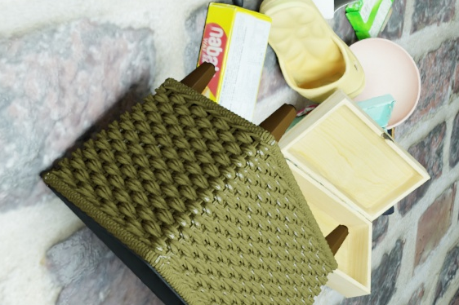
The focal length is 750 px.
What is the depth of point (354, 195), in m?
1.05
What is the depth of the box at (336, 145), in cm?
115.1
